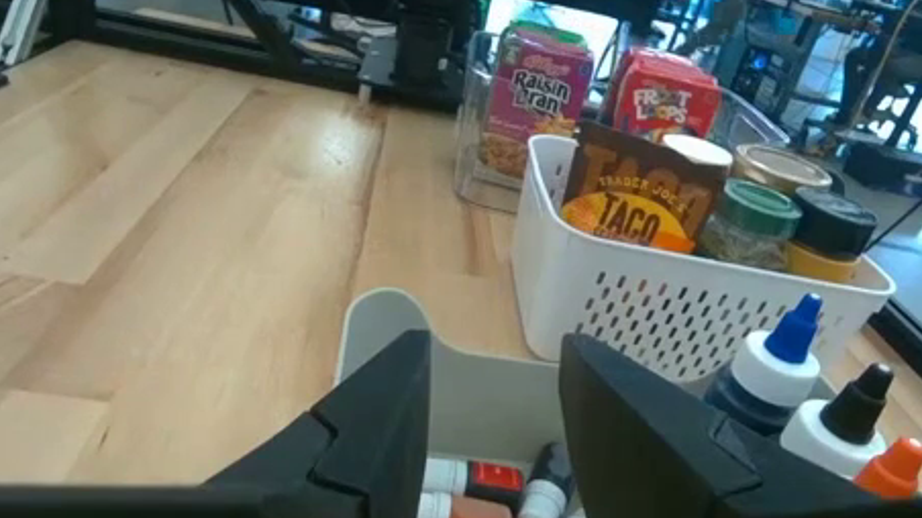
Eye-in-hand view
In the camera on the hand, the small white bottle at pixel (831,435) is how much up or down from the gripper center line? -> down by 7 cm
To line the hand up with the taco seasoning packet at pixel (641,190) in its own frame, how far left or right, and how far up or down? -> right by 9 cm; down by 4 cm
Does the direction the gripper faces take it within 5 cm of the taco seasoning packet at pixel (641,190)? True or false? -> false
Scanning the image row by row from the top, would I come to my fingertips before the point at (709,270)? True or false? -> false
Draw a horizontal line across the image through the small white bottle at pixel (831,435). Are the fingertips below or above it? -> above
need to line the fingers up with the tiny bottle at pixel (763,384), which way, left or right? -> right
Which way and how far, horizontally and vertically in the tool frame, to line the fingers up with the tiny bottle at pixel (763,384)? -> right by 10 cm; down by 7 cm
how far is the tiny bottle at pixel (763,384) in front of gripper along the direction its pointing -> 11 cm
